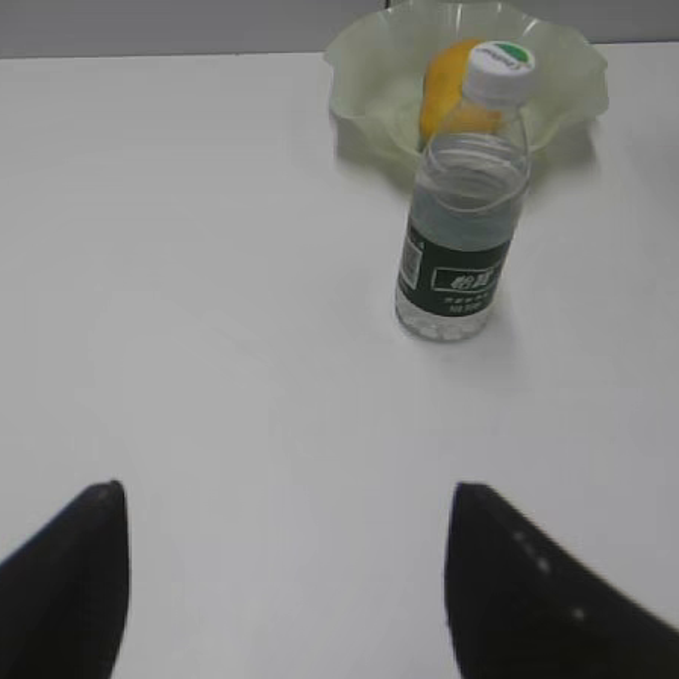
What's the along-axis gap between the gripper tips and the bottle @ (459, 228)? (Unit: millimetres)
279
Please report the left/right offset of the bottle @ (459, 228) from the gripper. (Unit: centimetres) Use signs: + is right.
9.3
